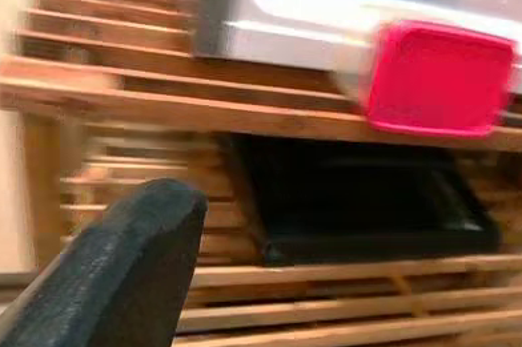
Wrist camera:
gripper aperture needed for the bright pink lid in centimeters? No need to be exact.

6

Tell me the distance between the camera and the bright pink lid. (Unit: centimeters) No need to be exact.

30

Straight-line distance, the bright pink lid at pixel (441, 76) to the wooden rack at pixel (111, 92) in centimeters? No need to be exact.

17

